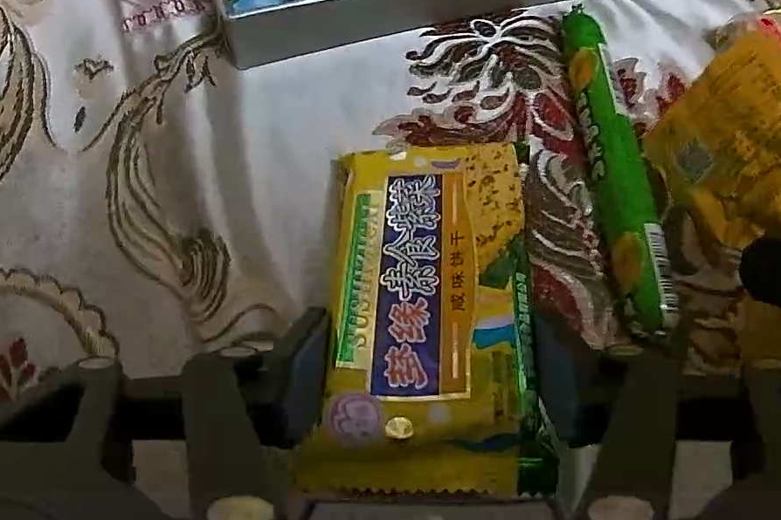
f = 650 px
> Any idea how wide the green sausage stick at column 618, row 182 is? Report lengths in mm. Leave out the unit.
21
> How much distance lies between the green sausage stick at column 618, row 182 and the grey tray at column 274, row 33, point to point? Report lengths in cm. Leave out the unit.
13.3
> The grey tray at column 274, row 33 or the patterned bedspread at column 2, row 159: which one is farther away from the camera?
grey tray
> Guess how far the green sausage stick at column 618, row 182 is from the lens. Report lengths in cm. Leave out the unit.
21.0
